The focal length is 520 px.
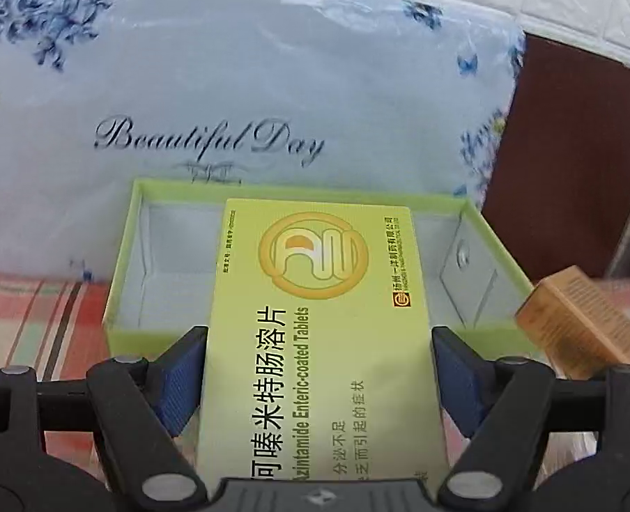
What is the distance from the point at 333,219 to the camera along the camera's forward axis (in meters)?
0.164

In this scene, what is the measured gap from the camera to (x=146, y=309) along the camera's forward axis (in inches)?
15.33

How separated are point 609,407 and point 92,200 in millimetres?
383

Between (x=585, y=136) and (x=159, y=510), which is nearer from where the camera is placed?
(x=159, y=510)

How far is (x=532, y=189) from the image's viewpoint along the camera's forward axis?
1.490 feet

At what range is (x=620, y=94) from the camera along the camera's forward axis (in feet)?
1.356

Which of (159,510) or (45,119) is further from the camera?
(45,119)

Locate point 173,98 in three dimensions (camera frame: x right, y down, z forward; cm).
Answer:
(-10.1, -11.0, 34.6)

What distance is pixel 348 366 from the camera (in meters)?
0.132

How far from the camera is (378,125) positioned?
0.387 m

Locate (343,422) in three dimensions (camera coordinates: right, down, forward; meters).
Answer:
(0.007, 0.041, 0.123)

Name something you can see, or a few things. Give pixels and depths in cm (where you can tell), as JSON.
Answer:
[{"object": "open lime-green storage box", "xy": [133, 297]}, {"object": "yellow-green tablet box", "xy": [321, 331], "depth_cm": 13.8}]

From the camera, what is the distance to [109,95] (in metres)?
0.334

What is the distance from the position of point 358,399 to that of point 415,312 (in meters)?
0.032

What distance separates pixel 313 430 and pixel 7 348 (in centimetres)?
30.6

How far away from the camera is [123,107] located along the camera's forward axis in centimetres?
34.1

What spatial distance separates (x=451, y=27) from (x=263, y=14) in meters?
0.142

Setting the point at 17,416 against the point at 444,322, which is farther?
the point at 444,322
